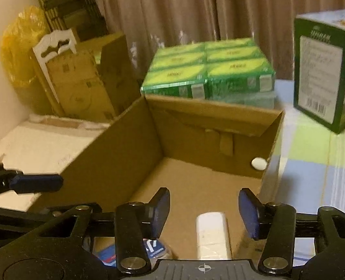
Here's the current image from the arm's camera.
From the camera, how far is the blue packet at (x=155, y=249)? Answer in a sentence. Its depth is about 26.7 centimetres.
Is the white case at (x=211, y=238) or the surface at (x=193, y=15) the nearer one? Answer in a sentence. The white case at (x=211, y=238) is in front.
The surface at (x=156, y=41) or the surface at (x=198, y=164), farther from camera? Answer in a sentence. The surface at (x=156, y=41) sits farther back.
